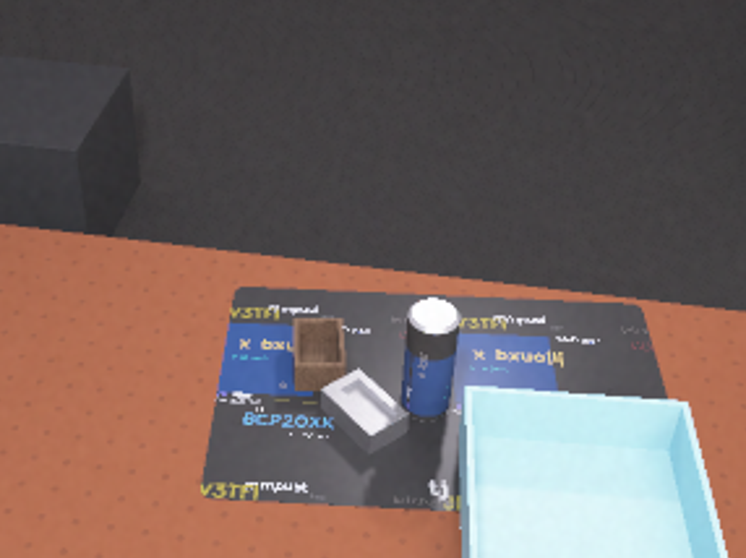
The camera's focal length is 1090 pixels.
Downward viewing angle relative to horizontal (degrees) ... 39
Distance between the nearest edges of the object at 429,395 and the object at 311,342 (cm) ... 6.2
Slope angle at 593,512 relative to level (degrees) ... 0
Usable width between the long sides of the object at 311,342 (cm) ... 4.5
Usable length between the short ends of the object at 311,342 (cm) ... 6.8
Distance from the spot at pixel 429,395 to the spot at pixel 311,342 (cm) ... 17.5
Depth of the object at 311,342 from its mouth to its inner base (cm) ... 3.2
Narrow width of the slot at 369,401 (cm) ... 2.6
